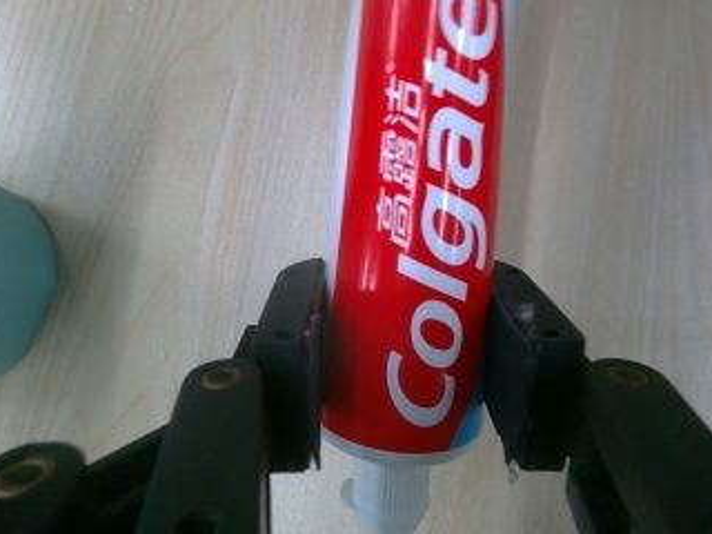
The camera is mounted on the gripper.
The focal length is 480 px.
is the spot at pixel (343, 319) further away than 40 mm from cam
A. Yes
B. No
A
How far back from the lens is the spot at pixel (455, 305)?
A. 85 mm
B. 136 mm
A
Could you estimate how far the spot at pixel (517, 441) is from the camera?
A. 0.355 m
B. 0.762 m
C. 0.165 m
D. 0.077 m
D
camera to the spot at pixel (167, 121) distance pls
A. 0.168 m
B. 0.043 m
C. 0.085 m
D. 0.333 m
A
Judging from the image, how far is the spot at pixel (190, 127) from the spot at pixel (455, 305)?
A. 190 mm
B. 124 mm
B
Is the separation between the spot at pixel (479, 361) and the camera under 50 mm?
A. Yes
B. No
B
